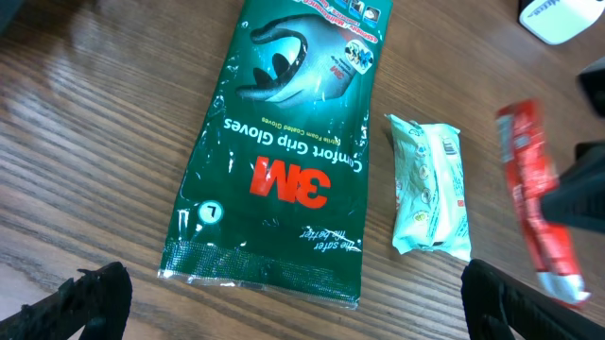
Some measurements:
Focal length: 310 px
<question>How far ahead along the tool axis is the green glove pack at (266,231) from the TCP?
[A] 53 millimetres
[B] 101 millimetres
[C] 191 millimetres</question>
<answer>B</answer>
<question>Is the green glove pack left or right of the robot hand?
[A] right
[B] left</question>
<answer>B</answer>
<question>Along the approach direction, how far is the pale green packet at (431,223) past the fingertips?
[A] 354 millimetres
[B] 214 millimetres
[C] 130 millimetres</question>
<answer>C</answer>
<question>How far left/right must the TCP travel to sit in line with the pale green packet at (431,223)?
[A] 103 millimetres to the left
[B] 103 millimetres to the right</question>
<answer>B</answer>
